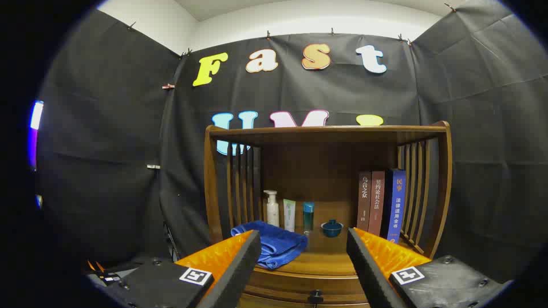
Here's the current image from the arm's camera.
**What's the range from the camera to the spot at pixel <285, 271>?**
Roughly 378 millimeters from the viewpoint.

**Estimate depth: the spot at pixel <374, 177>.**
495 millimeters.

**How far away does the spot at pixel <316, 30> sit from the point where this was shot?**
It's roughly 1271 millimeters from the lens.

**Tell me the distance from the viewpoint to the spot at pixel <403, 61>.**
Looks like 1062 millimeters.

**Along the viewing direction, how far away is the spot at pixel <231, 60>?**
It's about 1367 millimeters away.

